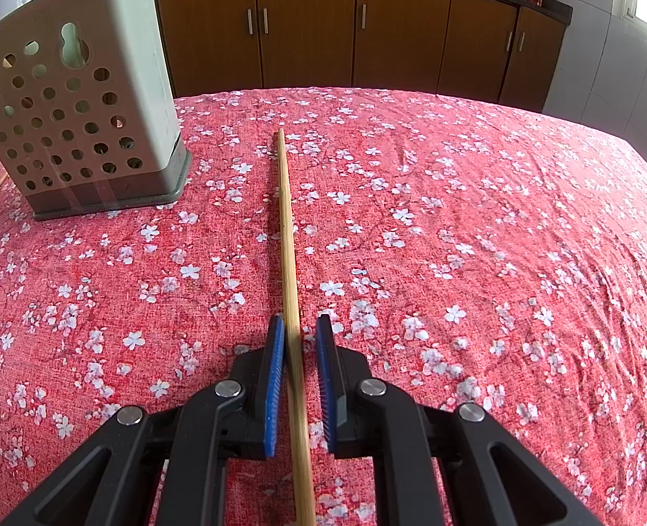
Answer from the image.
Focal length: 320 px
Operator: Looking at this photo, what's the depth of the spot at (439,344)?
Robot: Estimated at 12.8cm.
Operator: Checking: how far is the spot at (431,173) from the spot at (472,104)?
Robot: Best guess: 16.6cm.
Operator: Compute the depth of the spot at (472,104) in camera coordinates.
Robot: The depth is 29.0cm.
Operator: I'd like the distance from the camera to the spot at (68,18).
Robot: That's 7.4cm.
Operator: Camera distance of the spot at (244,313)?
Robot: Approximately 13.4cm.
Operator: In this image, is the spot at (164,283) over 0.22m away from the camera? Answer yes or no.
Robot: No.
